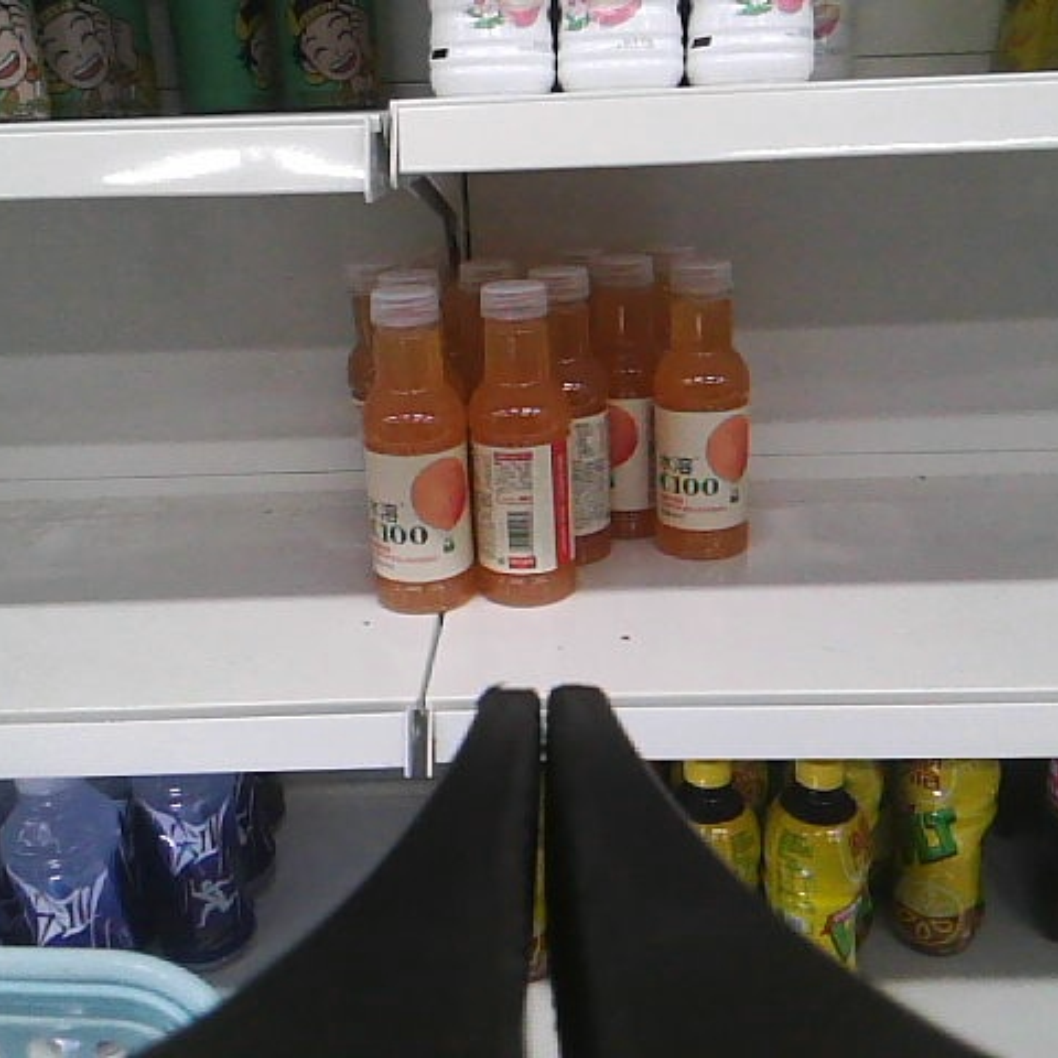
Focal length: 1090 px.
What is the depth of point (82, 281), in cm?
84.7
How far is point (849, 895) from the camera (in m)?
0.68
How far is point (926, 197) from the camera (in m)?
0.81
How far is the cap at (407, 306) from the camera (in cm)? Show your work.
Real size ≈ 3.8 cm
Edges: (371, 306), (437, 306)
Apparent size = 437 - 371 = 66 px
Depth = focal length * real size / apparent size = 1090 * 3.8 / 66 = 62.8 cm
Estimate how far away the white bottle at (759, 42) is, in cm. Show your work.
Real size ≈ 6.1 cm
Edges: (688, 42), (812, 42)
Apparent size = 812 - 688 = 124 px
Depth = focal length * real size / apparent size = 1090 * 6.1 / 124 = 53.6 cm
